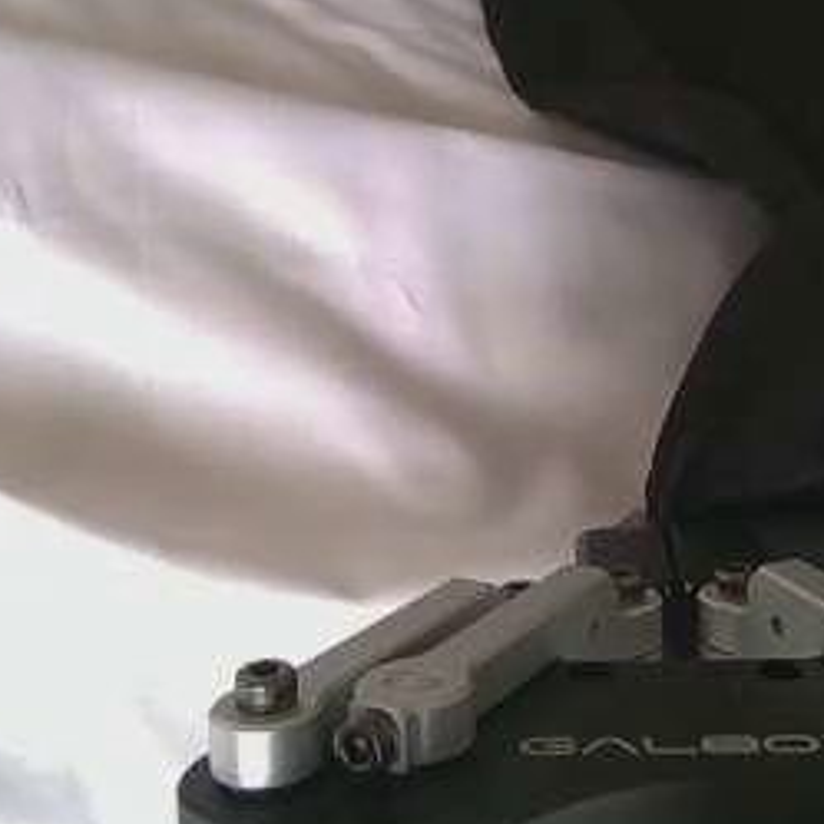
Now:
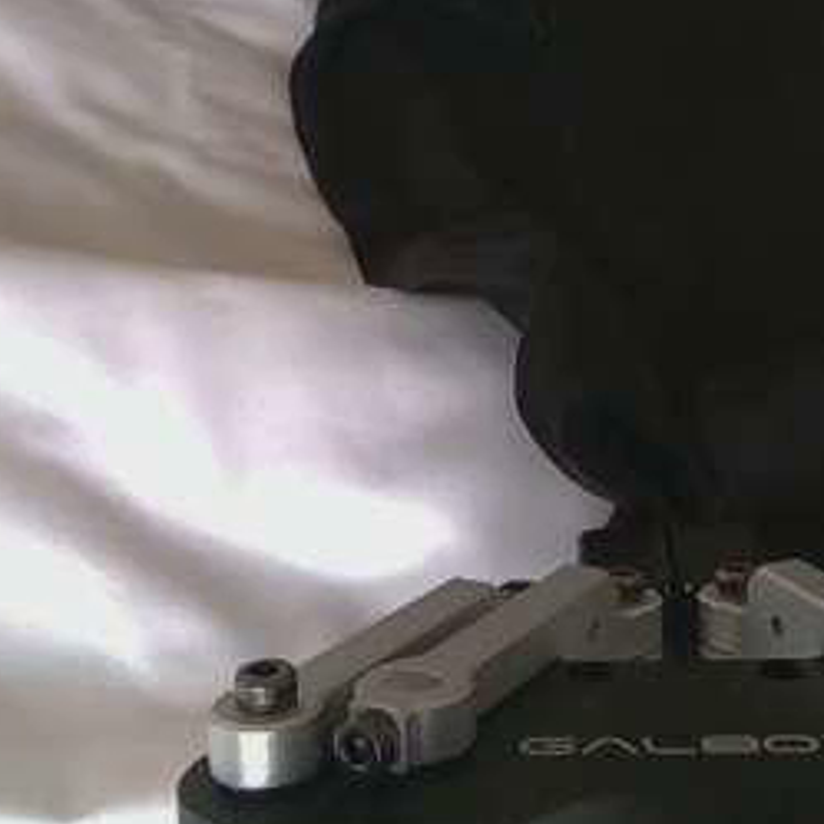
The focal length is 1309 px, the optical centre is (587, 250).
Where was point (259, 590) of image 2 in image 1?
[499, 425]
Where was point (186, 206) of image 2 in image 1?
[394, 84]
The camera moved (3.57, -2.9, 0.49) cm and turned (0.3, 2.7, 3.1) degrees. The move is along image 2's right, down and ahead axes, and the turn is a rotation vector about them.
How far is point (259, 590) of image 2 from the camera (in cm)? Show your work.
In image 1: (499, 425)
Lens distortion: small
Corrected for the turn = (499, 425) rotated by (-0.3, -2.7, -3.1) degrees = (447, 439)
Disparity in x = 447 − 259 = 188 px
Pixels from centre = 447 − 587 = -140 px
Depth = (focal length × move right − pixels from centre × move ahead) ÷ disparity = (1309 × 3.57 − (-140) × 0.49) ÷ 188 = (4673.13 − (-68.6)) ÷ 188 = 4741.73 ÷ 188 = 25.2 cm
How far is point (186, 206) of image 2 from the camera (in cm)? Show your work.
In image 1: (394, 84)
Lens distortion: small
Corrected for the turn = (394, 84) rotated by (-0.3, -2.7, -3.1) degrees = (322, 102)
Disparity in x = 322 − 186 = 136 px
Pixels from centre = 322 − 587 = -265 px
Depth = (focal length × move right − pixels from centre × move ahead) ÷ disparity = (1309 × 3.57 − (-265) × 0.49) ÷ 136 = (4673.13 − (-129.85)) ÷ 136 = 4802.98 ÷ 136 = 35.3 cm
